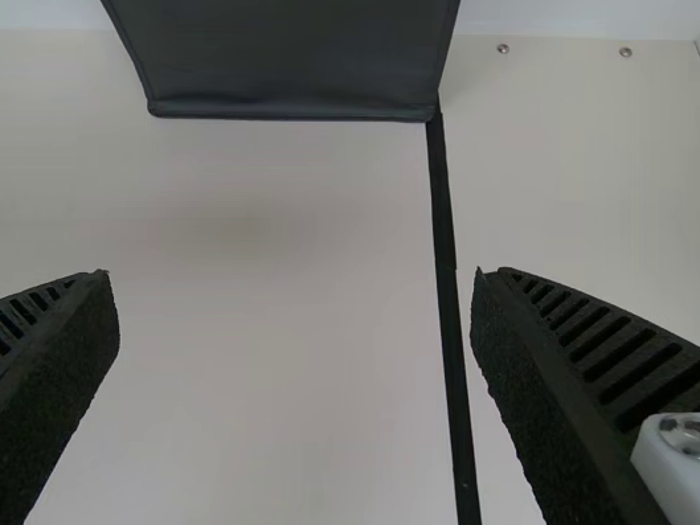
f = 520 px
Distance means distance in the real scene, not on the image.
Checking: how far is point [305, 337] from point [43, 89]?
About 39.7cm
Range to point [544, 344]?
About 8.8cm
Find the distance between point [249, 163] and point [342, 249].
About 13.1cm
